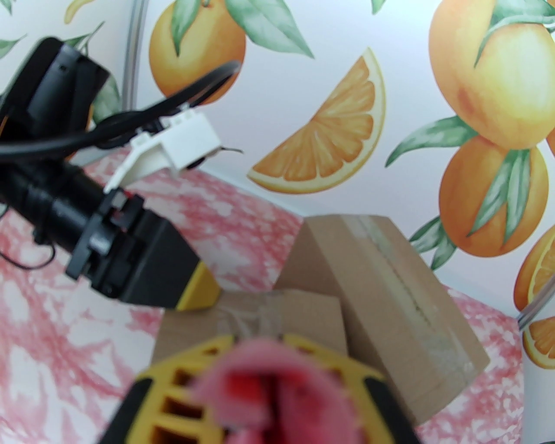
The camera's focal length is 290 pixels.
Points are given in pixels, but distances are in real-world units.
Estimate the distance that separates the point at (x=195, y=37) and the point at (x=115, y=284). around 571 mm
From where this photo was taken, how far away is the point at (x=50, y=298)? around 306 mm
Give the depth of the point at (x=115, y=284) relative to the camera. around 155 mm
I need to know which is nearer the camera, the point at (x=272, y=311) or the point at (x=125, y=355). the point at (x=272, y=311)
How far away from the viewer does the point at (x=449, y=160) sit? around 427 mm
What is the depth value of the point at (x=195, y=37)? around 536 mm
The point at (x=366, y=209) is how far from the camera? around 548 mm
